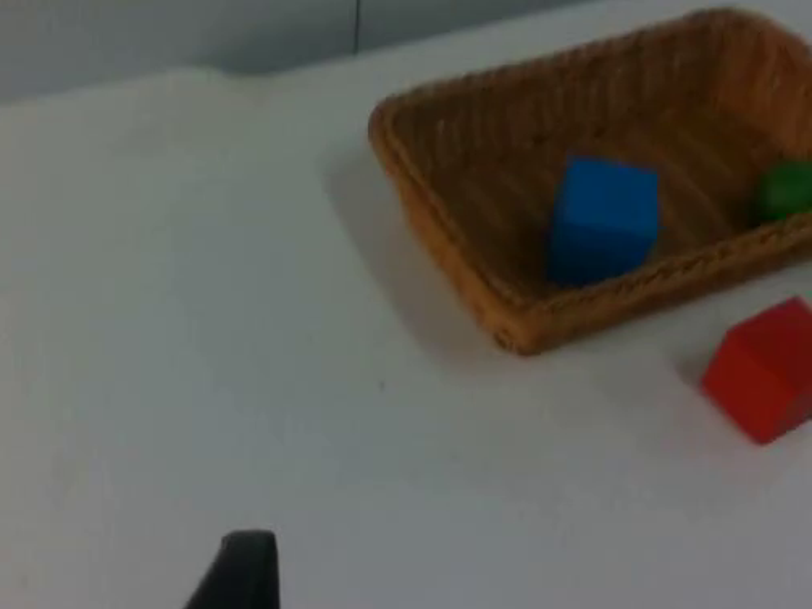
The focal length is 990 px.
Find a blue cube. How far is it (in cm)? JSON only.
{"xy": [606, 215], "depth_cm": 54.4}
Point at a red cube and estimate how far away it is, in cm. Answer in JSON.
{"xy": [759, 372], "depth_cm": 51.0}
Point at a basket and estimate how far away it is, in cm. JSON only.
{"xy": [699, 97], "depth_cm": 69.2}
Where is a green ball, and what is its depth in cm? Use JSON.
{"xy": [785, 189], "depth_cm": 58.3}
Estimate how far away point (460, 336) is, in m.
0.577
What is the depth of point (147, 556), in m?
0.486
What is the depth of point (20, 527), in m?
0.496
